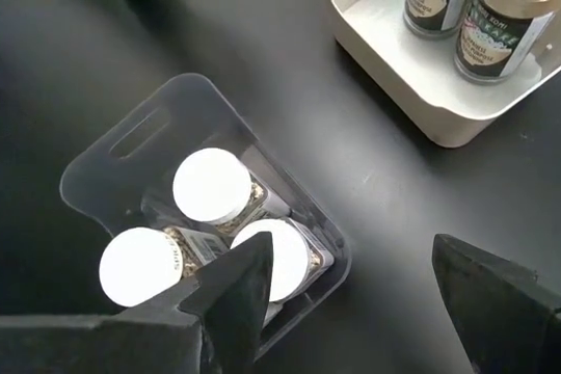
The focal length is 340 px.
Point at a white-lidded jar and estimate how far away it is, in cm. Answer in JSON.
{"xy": [222, 197], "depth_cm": 19.4}
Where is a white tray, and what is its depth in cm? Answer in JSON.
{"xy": [373, 21], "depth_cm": 33.3}
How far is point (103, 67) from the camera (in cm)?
36.9
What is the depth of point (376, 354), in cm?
26.4
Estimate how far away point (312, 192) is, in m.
0.303
